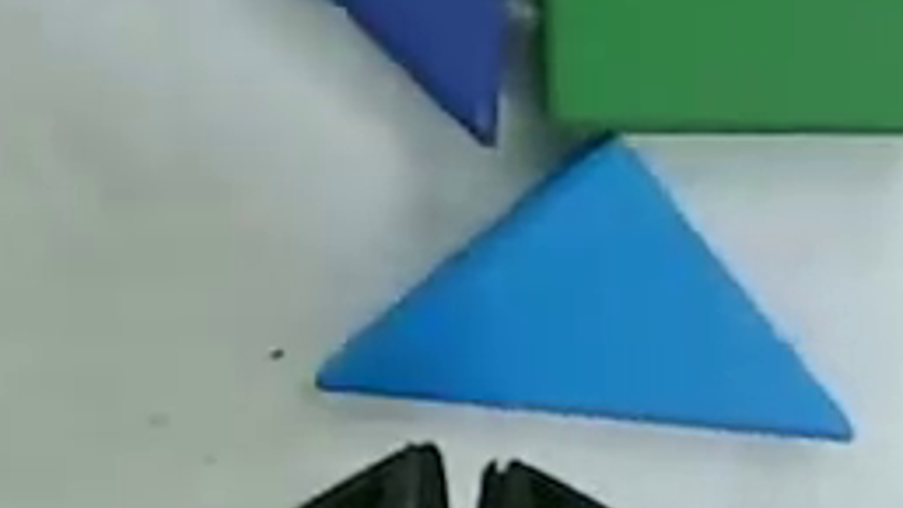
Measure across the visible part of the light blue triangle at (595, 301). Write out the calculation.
Actual size: about 2.4 cm
Edges: (585, 414), (611, 142)
Apparent size = sqrt((611 - 585)^2 + (414 - 142)^2) = 273 px
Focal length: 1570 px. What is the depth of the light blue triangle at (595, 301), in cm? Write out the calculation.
Distance from the camera = focal length * actual size / apparent size = 1570 * 2.4 / 273 = 13.8 cm
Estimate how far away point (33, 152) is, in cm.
14.5
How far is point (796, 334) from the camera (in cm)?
14.5
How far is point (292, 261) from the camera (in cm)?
14.6
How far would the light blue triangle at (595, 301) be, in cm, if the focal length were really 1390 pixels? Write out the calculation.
Distance from the camera = focal length * actual size / apparent size = 1390 * 2.4 / 273 = 12.2 cm
